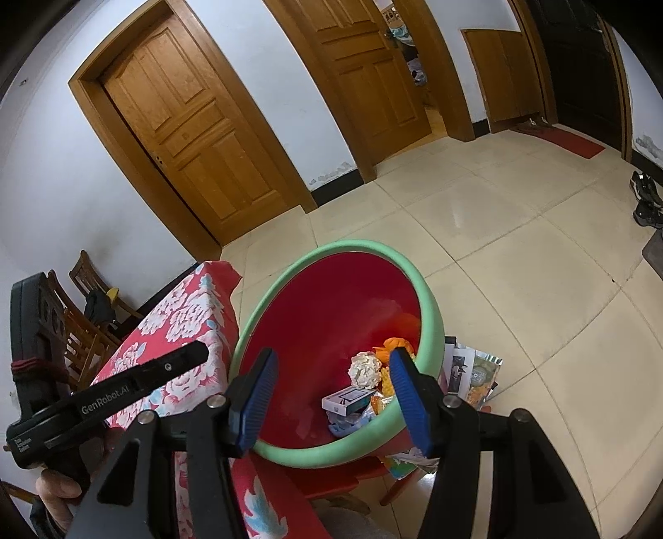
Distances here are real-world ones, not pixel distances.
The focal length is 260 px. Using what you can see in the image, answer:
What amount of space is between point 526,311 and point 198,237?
6.716 feet

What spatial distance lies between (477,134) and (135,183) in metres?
2.52

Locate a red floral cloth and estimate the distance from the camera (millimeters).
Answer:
(182,315), 354 millimeters

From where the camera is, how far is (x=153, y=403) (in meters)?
0.25

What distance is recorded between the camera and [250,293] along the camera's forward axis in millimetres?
1360

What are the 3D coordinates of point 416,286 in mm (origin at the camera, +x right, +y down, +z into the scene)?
(73, -1, 212)

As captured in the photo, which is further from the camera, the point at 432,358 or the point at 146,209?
the point at 146,209

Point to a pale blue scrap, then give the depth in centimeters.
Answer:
(348, 423), 35.5 centimeters

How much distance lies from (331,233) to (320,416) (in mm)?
1135

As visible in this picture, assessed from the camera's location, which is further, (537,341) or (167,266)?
(167,266)

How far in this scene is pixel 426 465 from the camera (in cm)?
30.1

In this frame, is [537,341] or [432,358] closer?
[432,358]

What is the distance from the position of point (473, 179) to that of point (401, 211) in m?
0.48

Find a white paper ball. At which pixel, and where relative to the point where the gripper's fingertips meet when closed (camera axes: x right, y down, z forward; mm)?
(365, 369), offset (56, 103, 292)

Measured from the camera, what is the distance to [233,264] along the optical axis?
1.70m

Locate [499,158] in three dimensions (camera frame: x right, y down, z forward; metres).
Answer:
(1.054, -0.817, 1.186)

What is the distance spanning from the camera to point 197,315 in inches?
12.98

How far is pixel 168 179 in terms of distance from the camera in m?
1.52

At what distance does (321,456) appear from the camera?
156 millimetres

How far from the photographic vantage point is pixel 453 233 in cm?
97.5

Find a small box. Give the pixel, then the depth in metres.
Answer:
(346, 400), 0.372 metres
